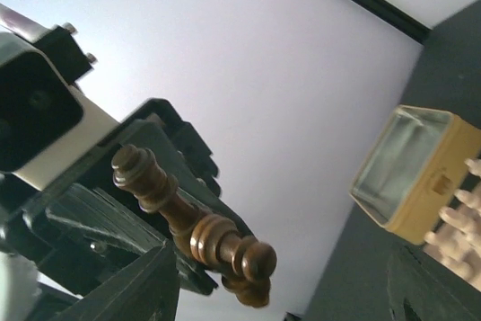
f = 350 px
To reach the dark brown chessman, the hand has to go left.
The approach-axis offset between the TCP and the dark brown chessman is 1.2 cm.
